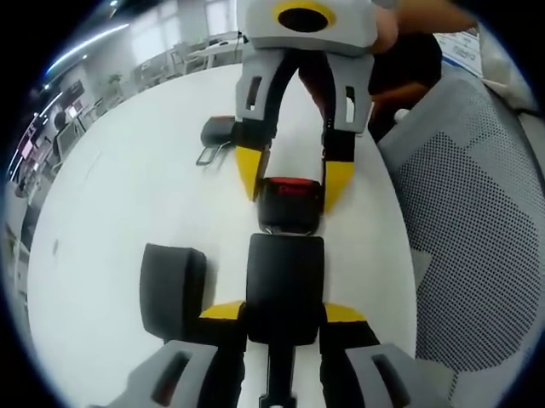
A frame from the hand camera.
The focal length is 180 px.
Query: Where along the depth axis is the surface at (169, 283), counting from the camera? Roughly is fine.
Result: 102mm
Query: Which of these two is further from the camera: the surface at (261, 358), the surface at (280, 172)?
Result: The surface at (280, 172)
Query: The surface at (280, 172) to the surface at (203, 307), how far? Roughly is fine.
Result: 148mm
